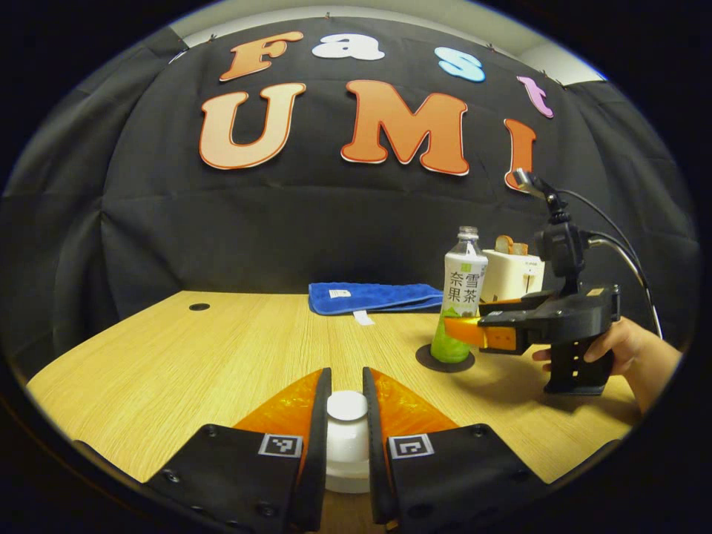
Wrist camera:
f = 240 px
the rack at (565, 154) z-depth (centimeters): Not in the image.
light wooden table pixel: (204, 356)
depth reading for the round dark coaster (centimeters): 29.8
